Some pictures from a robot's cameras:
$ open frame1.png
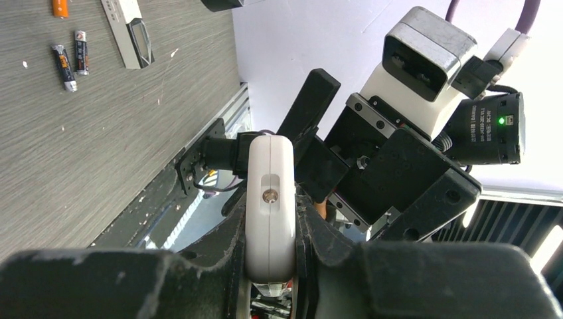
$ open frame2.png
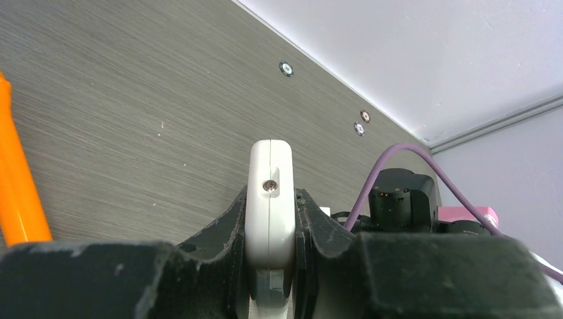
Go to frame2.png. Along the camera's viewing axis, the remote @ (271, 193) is 10.4 cm out.
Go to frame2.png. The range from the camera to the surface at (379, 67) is 78.7 cm.
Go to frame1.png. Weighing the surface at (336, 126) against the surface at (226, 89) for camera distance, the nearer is the surface at (336, 126).
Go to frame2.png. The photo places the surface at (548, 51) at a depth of 70.2 cm.
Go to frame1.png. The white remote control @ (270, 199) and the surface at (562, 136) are 94.9 cm apart.
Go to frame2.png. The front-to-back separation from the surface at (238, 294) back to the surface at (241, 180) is 38.3 cm.
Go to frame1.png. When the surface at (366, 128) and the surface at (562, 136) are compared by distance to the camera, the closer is the surface at (366, 128).
